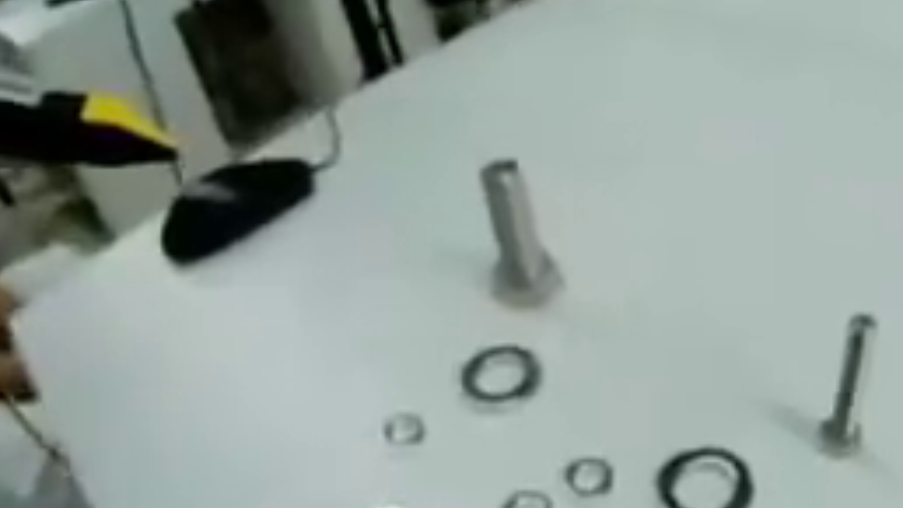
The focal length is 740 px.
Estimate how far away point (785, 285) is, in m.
0.313
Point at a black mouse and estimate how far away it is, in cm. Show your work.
Location: (222, 208)
Endpoints: (164, 243), (299, 162)
Size in pixels = √((299 − 164)² + (243 − 162)²) = 157 px
True size ≈ 10.6 cm
Depth = focal length × true size ÷ size in pixels = 740 × 10.6 ÷ 157 = 50.0 cm
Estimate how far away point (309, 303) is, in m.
0.400
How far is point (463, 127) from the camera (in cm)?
51.3
